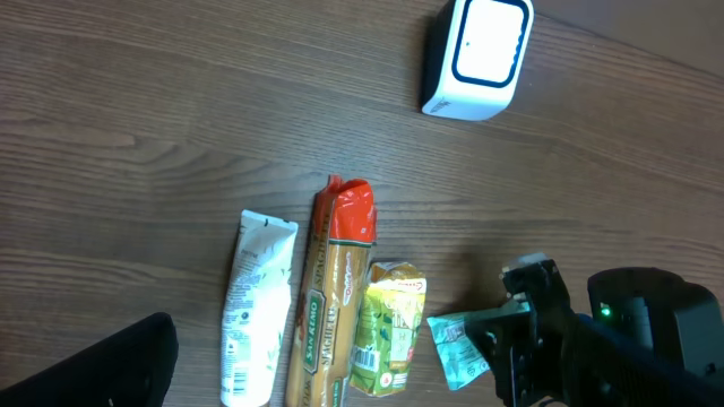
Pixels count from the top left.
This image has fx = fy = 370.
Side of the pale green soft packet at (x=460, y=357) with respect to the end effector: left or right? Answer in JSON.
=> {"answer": "right"}
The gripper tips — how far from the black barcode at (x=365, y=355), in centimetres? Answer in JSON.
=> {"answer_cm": 30.5}
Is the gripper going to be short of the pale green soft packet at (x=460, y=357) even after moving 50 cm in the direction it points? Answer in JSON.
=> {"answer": false}
